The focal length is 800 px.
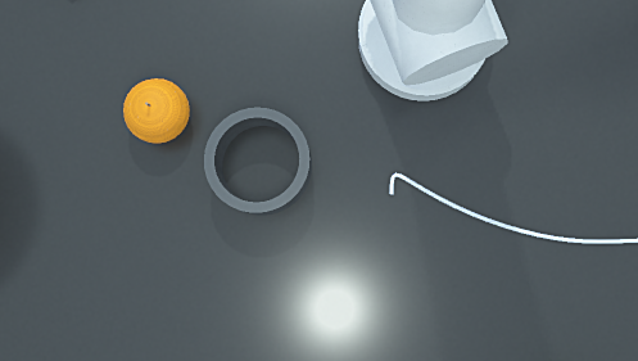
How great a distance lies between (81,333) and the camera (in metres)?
0.76

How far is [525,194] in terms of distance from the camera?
755 mm

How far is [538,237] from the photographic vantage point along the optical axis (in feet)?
2.46

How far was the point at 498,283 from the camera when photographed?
0.75m

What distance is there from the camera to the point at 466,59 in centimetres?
67.2

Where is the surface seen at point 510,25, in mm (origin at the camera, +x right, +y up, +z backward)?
(187, 151, -770)

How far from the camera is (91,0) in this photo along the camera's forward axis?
0.79m

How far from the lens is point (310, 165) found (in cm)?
72.7

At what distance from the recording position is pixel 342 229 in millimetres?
759

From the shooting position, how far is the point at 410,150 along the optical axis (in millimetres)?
763
